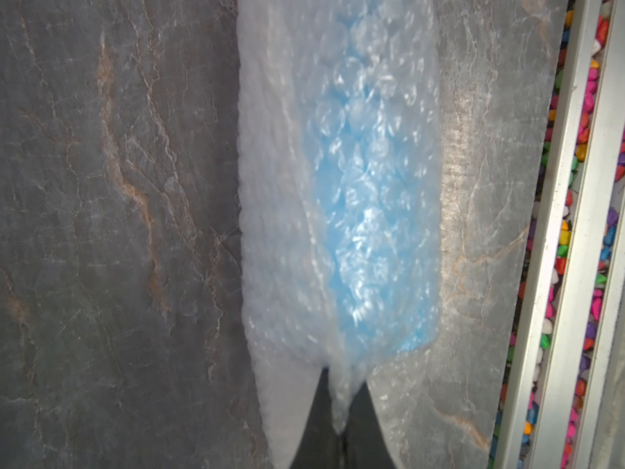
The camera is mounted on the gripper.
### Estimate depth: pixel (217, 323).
188 mm

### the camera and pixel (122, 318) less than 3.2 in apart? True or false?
false

